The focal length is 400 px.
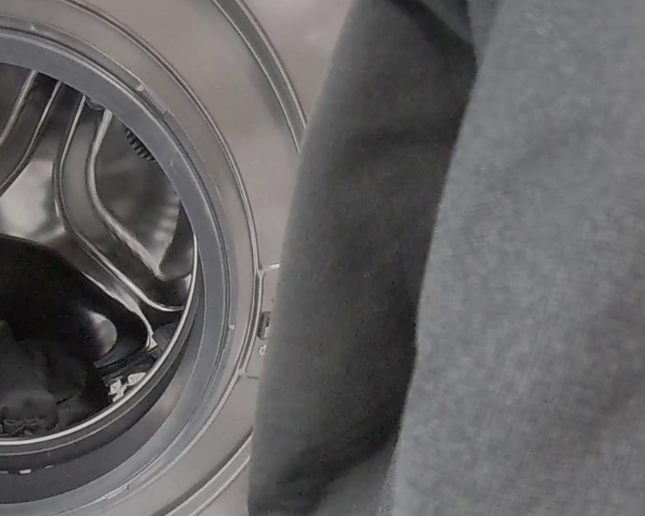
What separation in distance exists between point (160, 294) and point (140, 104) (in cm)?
39.9

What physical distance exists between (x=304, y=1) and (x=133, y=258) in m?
0.408

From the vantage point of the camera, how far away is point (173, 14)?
204 mm

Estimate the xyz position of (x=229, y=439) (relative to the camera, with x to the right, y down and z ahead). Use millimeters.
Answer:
(-85, 149, 326)

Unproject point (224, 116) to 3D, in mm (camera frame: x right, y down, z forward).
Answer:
(-60, -84, 242)

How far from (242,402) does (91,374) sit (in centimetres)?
29.3

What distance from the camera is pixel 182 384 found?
0.299m

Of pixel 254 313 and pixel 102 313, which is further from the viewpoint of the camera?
pixel 102 313

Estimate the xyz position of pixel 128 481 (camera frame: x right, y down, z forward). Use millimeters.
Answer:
(-162, 165, 285)

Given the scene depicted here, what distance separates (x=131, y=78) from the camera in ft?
0.682

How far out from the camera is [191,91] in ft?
0.749

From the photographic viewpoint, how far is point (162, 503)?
1.017 feet

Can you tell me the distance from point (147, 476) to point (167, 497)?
0.114 feet

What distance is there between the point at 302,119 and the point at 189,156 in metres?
0.072

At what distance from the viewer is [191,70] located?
22.3cm

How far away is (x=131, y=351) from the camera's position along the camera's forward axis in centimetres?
57.4

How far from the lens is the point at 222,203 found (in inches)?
10.37

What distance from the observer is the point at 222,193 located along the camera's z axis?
26.2cm

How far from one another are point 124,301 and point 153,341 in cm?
7.5
